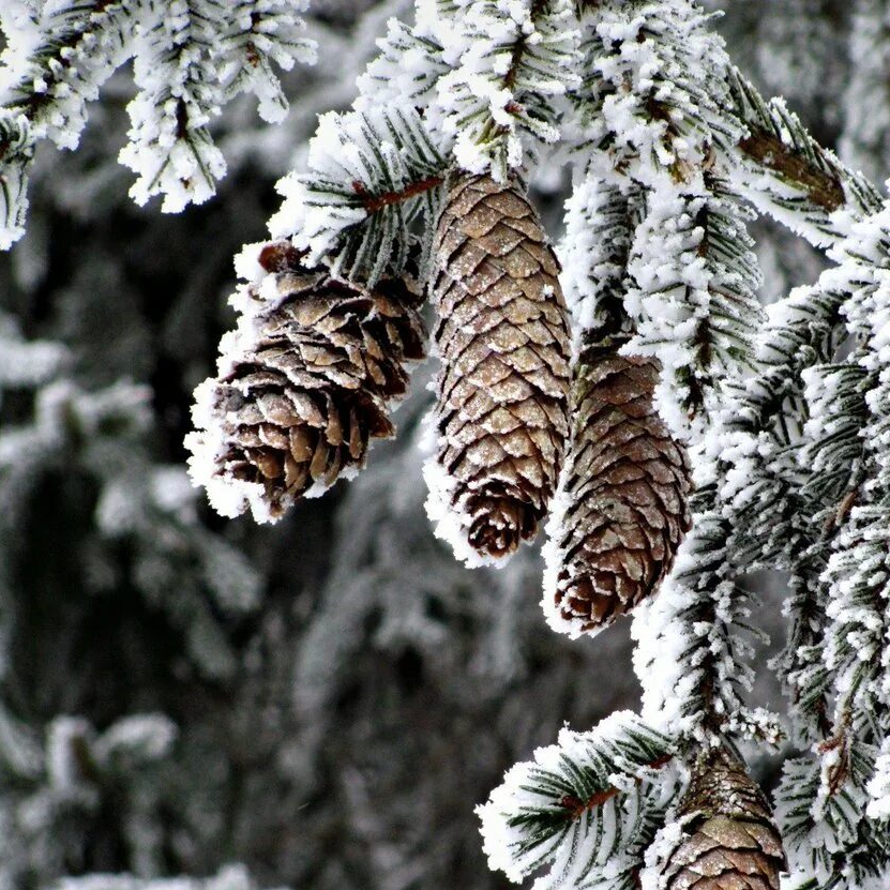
Give me the depth of the hanging pine cone seen at (497, 366). (Unit: meters)
Answer: 0.534 m
The hanging pine cone seen at (497, 366) — how long is it, in meters?
Answer: 0.110 m
Set the gripper width for the hanging pine cone seen at (497, 366): how wide is it, in meters?
Answer: 0.036 m
